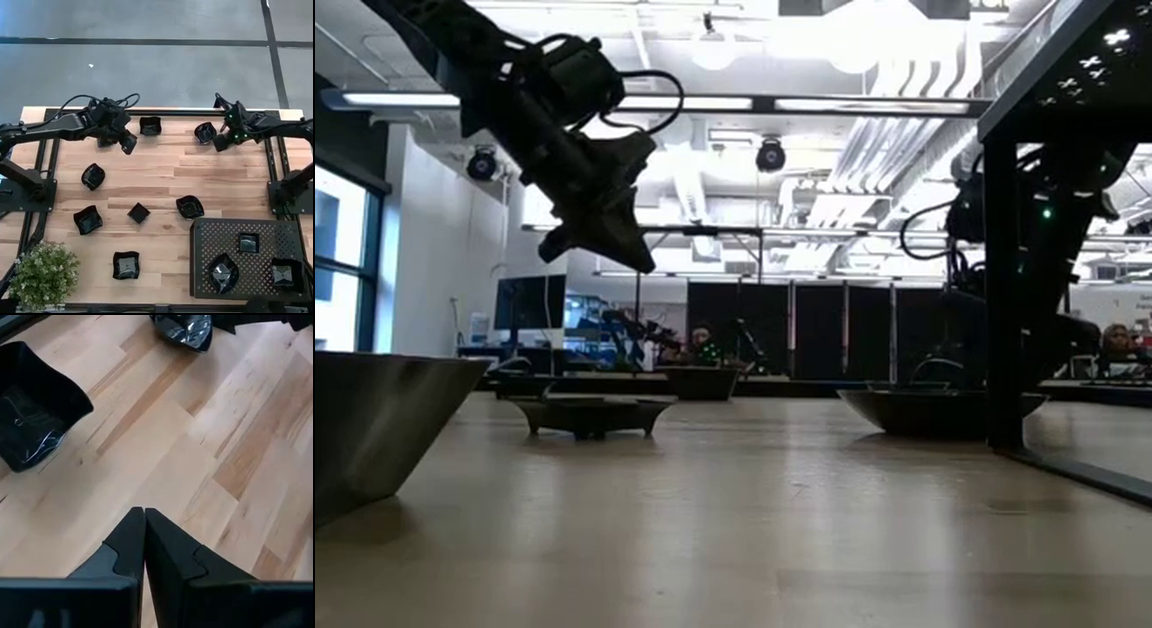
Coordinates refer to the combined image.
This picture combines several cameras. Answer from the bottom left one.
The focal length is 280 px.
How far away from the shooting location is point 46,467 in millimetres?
226

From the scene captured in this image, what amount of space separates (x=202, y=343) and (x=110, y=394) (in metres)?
0.13

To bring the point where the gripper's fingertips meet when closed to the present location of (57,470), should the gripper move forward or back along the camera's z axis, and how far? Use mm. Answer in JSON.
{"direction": "forward", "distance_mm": 120}

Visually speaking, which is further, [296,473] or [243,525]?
[296,473]

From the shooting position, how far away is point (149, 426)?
0.28 metres

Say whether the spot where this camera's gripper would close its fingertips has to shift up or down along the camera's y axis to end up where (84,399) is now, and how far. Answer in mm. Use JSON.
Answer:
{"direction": "up", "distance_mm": 78}

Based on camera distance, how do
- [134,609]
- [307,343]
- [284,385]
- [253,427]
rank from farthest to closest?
1. [307,343]
2. [284,385]
3. [253,427]
4. [134,609]

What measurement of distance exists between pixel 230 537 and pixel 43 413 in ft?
0.69

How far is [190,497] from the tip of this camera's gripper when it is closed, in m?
0.17

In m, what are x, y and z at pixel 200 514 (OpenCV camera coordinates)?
(0.041, 0.041, 0.276)

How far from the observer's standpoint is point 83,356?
0.28 metres

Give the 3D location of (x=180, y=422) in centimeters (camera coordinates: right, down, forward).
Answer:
(2.4, -5.2, 30.5)

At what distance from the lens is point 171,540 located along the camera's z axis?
7.8 centimetres

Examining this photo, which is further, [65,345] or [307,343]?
[307,343]

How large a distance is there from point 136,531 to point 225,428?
0.885ft

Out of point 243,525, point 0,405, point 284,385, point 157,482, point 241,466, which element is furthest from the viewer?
point 284,385

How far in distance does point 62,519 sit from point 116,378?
15.5cm

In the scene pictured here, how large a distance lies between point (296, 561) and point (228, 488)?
0.334 ft

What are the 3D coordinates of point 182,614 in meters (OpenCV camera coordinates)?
(0.006, 0.033, 0.065)

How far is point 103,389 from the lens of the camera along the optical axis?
10.90 inches

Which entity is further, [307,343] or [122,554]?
[307,343]

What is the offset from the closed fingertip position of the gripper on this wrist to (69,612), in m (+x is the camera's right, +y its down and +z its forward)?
(-0.008, -0.002, -0.076)

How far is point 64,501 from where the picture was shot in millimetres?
223

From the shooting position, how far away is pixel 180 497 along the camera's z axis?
273mm

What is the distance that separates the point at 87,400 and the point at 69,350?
0.09 m

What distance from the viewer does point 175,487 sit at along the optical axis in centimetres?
27.4

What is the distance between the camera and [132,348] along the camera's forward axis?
0.31 metres
